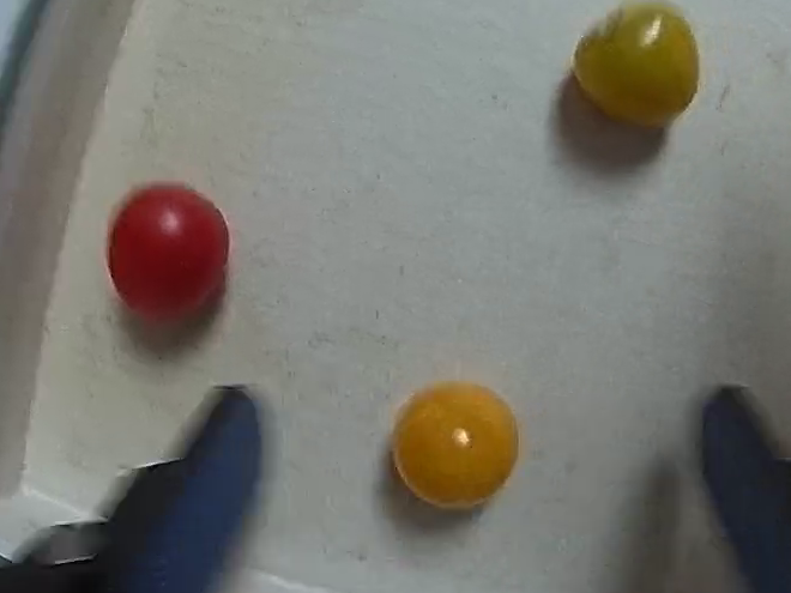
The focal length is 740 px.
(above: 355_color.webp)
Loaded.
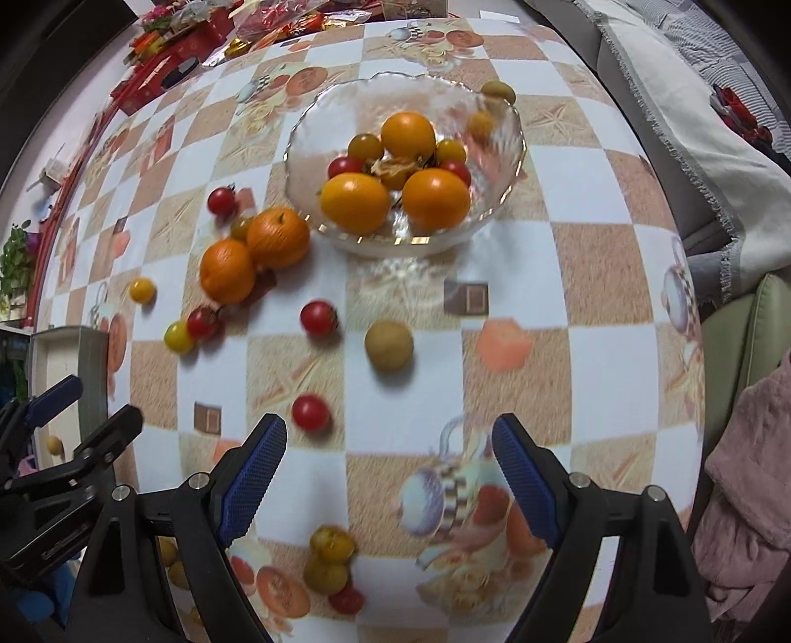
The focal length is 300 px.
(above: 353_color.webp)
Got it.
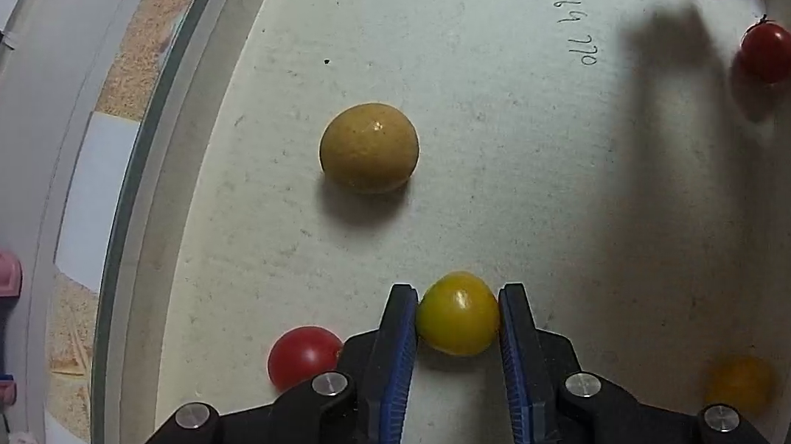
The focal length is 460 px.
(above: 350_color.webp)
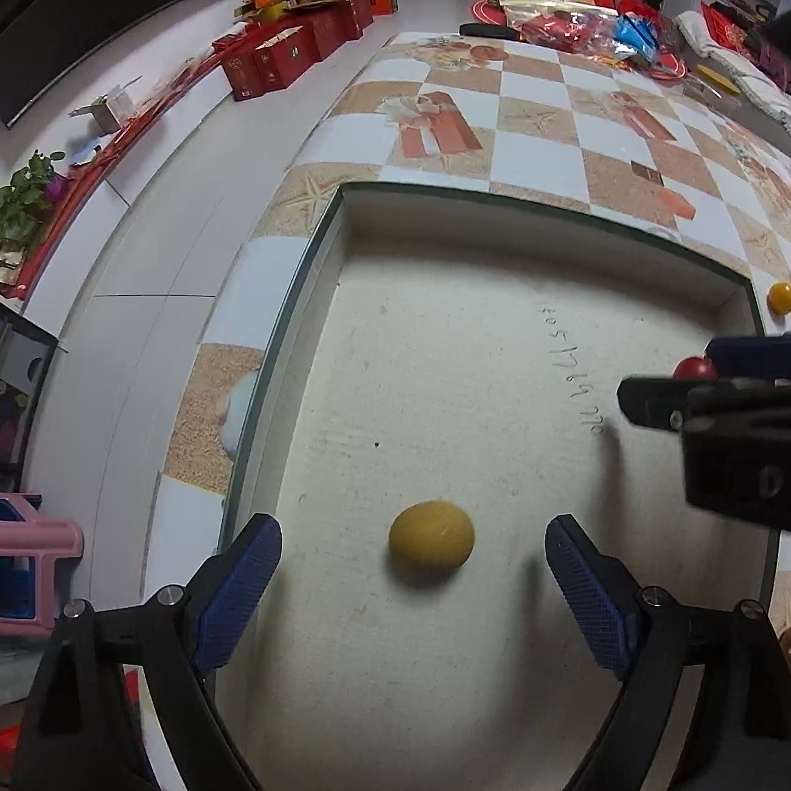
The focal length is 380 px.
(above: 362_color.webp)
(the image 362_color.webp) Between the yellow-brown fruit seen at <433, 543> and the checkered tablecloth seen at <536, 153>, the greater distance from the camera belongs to the checkered tablecloth.
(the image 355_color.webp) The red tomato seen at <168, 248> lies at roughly 115 millimetres from the camera.
